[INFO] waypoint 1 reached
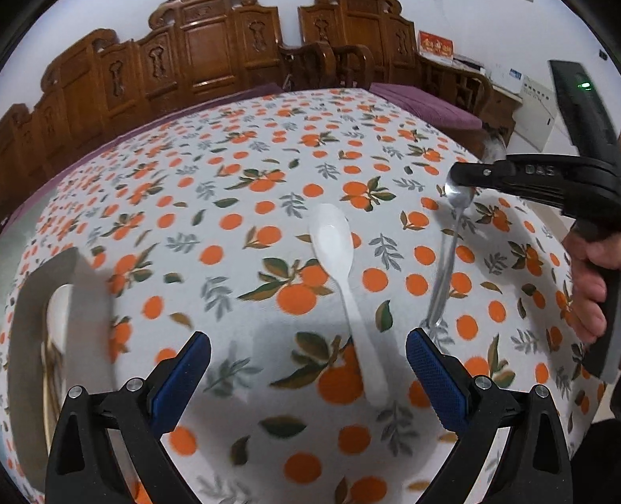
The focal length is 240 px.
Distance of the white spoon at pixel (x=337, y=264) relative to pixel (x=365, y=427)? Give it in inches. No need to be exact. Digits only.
5
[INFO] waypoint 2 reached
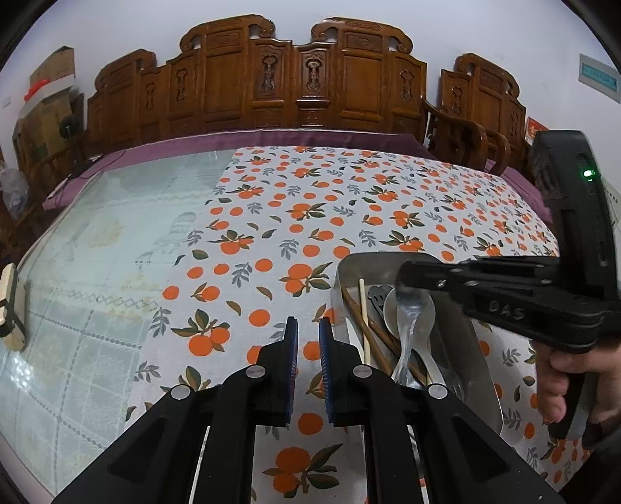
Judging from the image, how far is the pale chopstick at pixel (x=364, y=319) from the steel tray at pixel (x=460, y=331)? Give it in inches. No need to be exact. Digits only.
4
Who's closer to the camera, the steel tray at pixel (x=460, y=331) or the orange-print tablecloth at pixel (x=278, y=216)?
steel tray
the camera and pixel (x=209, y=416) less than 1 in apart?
No
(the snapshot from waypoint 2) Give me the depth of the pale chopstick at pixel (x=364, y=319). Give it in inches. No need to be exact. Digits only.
9
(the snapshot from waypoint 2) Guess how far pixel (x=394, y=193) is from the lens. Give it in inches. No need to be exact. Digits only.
17
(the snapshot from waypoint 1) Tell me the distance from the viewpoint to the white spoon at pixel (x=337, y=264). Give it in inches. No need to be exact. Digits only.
7
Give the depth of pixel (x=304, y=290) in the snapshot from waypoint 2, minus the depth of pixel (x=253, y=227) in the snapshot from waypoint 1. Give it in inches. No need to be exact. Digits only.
2
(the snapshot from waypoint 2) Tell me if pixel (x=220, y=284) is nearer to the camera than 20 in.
Yes
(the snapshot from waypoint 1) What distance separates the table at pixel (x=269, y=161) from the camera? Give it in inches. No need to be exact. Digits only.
11
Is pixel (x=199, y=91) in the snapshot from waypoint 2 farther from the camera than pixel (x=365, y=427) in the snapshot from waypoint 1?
Yes
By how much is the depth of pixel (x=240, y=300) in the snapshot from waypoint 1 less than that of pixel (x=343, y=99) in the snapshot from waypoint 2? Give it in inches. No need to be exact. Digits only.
35
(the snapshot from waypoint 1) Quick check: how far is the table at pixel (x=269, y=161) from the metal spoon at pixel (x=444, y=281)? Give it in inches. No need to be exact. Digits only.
9
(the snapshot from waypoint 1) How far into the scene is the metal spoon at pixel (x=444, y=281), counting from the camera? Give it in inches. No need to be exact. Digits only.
7
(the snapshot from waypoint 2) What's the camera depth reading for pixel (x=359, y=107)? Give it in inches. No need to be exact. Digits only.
42
